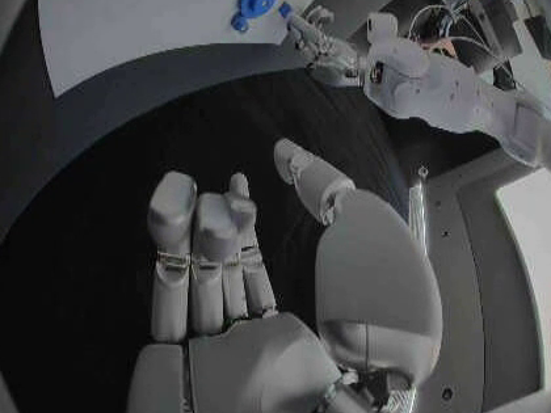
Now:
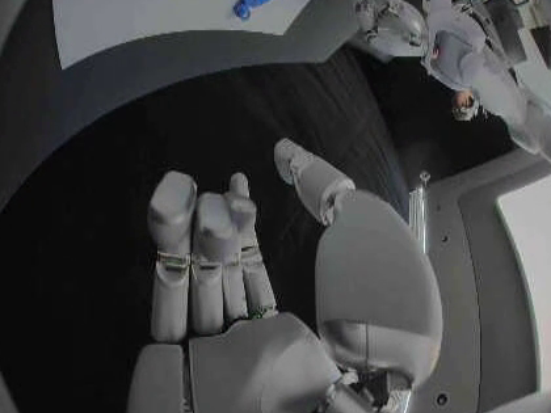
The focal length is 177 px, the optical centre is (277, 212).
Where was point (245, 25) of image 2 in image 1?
[244, 38]
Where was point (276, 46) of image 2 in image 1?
[275, 55]
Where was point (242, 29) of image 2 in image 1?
[240, 42]
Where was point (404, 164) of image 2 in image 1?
[403, 162]
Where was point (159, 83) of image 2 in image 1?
[159, 100]
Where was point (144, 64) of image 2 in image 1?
[143, 83]
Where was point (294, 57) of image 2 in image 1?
[292, 63]
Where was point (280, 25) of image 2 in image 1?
[278, 35]
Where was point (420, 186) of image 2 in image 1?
[419, 183]
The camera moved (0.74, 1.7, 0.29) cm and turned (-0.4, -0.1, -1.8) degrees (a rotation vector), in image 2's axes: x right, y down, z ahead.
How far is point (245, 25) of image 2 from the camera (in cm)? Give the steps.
Match in image 1: (244, 38)
Lens distortion: too large to triangulate
Depth by eye ≈ 23.4 cm
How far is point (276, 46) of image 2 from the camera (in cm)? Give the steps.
Match in image 1: (275, 55)
Lens distortion: too large to triangulate
Depth by eye ≈ 36.4 cm
